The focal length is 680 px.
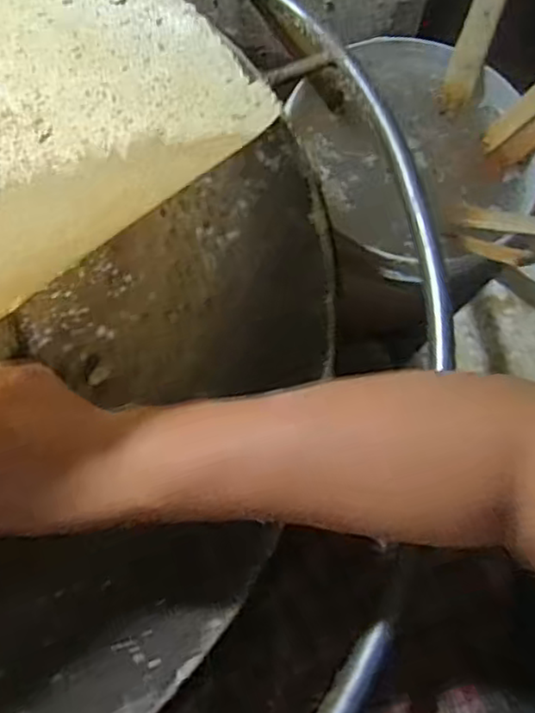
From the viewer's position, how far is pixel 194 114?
19.23 inches

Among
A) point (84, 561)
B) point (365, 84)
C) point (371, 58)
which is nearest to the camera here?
point (84, 561)

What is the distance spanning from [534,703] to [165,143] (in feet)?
1.423

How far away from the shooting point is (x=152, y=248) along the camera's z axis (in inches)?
18.78

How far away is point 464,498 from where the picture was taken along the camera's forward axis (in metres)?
0.343

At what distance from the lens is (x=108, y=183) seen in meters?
0.310

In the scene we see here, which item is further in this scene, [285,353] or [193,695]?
[193,695]

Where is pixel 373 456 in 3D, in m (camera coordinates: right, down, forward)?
(0.052, 0.045, 0.359)

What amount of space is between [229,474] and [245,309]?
14.0 centimetres

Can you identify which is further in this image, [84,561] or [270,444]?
[84,561]

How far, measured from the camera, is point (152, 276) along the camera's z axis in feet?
1.549

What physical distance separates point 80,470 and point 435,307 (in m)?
0.281

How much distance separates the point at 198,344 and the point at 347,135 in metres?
0.392

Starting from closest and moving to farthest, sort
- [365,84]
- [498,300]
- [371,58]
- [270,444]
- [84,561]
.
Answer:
[270,444]
[84,561]
[365,84]
[498,300]
[371,58]

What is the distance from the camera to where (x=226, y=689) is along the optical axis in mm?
601

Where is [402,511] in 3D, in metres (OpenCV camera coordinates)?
(0.065, 0.069, 0.352)

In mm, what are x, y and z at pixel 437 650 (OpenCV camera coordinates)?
(118, 195, 535)

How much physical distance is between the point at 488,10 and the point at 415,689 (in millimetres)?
638

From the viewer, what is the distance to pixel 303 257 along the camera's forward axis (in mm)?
478

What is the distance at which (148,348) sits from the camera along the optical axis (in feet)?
1.526

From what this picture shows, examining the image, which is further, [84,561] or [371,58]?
[371,58]

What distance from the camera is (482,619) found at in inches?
20.49

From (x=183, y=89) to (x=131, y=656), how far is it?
1.243ft
